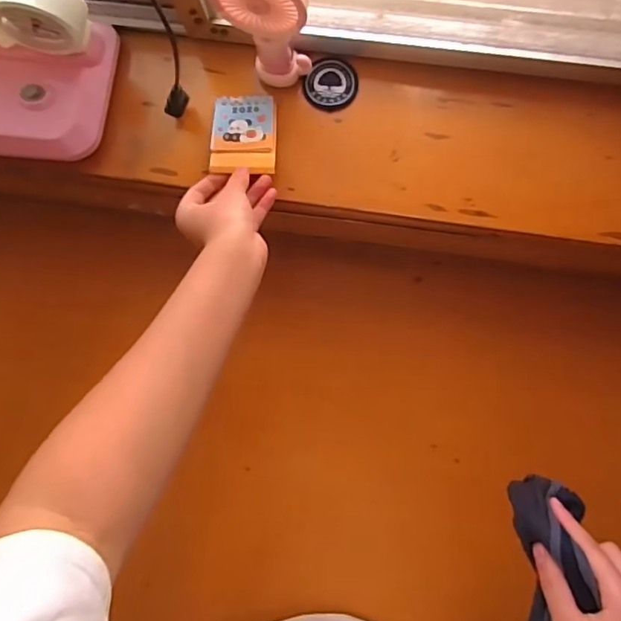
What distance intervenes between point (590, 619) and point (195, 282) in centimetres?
37.3

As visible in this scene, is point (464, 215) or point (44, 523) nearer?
point (44, 523)

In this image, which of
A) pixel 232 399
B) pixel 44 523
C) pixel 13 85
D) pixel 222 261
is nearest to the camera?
pixel 44 523

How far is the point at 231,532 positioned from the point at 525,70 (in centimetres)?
59.9

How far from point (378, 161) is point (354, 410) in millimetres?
298

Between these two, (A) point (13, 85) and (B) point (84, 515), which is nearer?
(B) point (84, 515)

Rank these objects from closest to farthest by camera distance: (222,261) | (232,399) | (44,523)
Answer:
(44,523)
(222,261)
(232,399)

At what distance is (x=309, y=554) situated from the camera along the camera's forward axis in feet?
2.153

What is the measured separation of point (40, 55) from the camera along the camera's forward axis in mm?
531

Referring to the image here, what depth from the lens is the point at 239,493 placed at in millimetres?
647

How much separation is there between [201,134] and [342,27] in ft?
0.606

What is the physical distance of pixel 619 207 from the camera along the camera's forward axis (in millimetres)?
526

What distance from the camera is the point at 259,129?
1.776 feet

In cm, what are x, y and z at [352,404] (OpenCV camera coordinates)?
(5.1, 10.9, 66.7)

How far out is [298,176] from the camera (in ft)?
1.787

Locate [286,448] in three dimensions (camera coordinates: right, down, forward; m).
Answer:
(-0.026, 0.157, 0.660)

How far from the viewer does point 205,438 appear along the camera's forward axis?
2.082 feet

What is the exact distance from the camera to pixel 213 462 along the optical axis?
2.092 ft

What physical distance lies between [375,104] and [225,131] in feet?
0.519

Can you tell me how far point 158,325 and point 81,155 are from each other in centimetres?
26.3

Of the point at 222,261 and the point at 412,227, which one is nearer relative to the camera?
the point at 222,261

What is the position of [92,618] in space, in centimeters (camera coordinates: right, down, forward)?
(-11.1, 15.6, 30.8)

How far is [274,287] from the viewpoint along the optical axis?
0.647m
